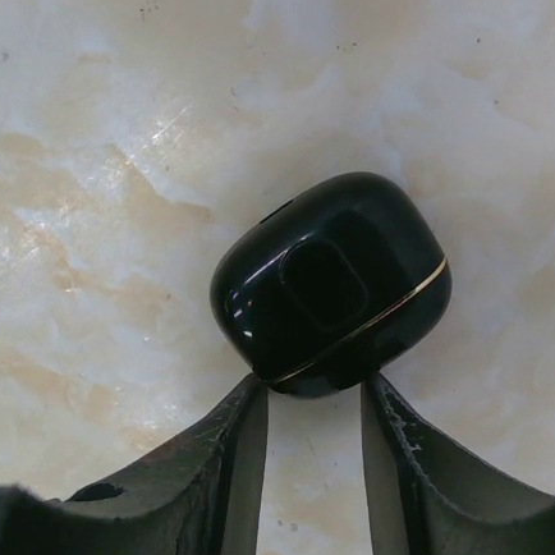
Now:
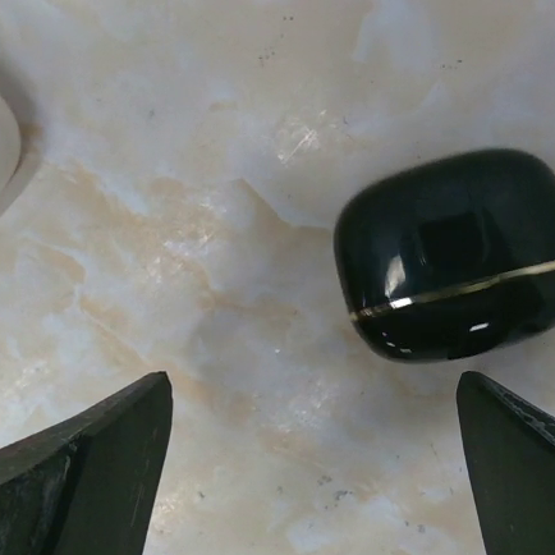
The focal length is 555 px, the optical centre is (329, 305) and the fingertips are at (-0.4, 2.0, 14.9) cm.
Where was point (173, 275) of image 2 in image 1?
[24, 248]
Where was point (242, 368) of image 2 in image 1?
[104, 358]
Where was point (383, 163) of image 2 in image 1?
[272, 141]
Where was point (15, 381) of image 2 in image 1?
out of view
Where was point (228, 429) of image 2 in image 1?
[85, 426]
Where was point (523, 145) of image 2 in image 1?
[410, 137]
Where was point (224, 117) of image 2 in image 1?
[95, 71]
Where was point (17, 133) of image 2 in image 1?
out of view
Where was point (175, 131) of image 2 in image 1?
[34, 80]
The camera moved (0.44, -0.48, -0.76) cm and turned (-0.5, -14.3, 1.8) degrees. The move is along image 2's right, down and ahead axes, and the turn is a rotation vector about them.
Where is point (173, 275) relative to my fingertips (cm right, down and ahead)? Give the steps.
Same point in image 1: (24, 248)
Lens distortion: small
Corrected for the turn = (24, 248) rotated by (0.5, 14.3, -1.8) degrees = (184, 255)
Shift in y = 255 - 275 = -20 px
Pixels from centre = 255 - 305 = -50 px
Depth = (focal length × move down - pixels from centre × move ahead) / shift = (555 × (-0.48) - (-50) × (-0.76)) / (-20) = (-266.4 - 38) / (-20) = -304.4 / (-20) = 15.2 cm
Right of the camera = (x - centre x) × depth / focal length = (173 - 329) × 15.2 / 555 = -4.3 cm
Down from the camera = (y - centre y) × depth / focal length = (275 - 305) × 15.2 / 555 = -0.8 cm
From the fingertips = (right, down, depth) - fingertips = (-4.3, -0.8, 15.2) - (-0.4, 2.0, 14.9) = (-3.9, -2.8, 0.3) cm
Between the fingers? no
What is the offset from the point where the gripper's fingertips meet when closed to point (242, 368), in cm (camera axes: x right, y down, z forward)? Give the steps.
Same point in image 1: (104, 358)
Lens distortion: small
Corrected for the turn = (104, 358) rotated by (0.5, 14.3, -1.8) degrees = (255, 354)
Shift in y = 354 - 368 = -14 px
Pixels from centre = 354 - 305 = 49 px
Depth = (focal length × move down - pixels from centre × move ahead) / shift = (555 × (-0.48) - 49 × (-0.76)) / (-14) = (-266.4 - (-37.24)) / (-14) = -229.16 / (-14) = 16.4 cm
Right of the camera = (x - centre x) × depth / focal length = (242 - 329) × 16.4 / 555 = -2.6 cm
Down from the camera = (y - centre y) × depth / focal length = (368 - 305) × 16.4 / 555 = 1.9 cm
From the fingertips = (right, down, depth) - fingertips = (-2.6, 1.9, 16.4) - (-0.4, 2.0, 14.9) = (-2.2, -0.1, 1.5) cm
Between the fingers? maybe
